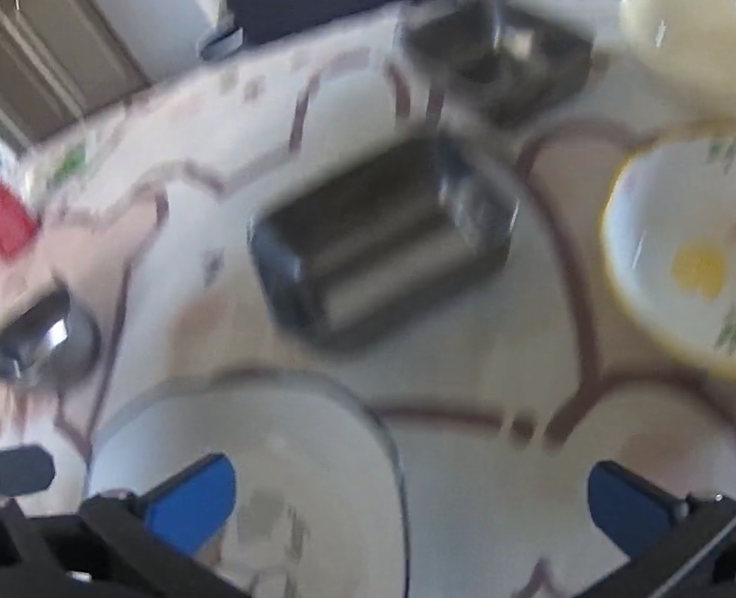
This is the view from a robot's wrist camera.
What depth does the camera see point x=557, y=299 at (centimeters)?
About 27.7 centimeters.
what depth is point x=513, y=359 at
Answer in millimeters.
It's about 267 millimeters away.
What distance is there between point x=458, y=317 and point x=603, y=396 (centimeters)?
My estimate is 8.9 centimeters.
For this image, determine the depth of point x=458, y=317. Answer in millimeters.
The camera is 291 millimeters from point x=458, y=317.
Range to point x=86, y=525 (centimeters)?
Point x=86, y=525 sits about 7.5 centimeters away.
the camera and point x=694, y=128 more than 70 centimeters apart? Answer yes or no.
no
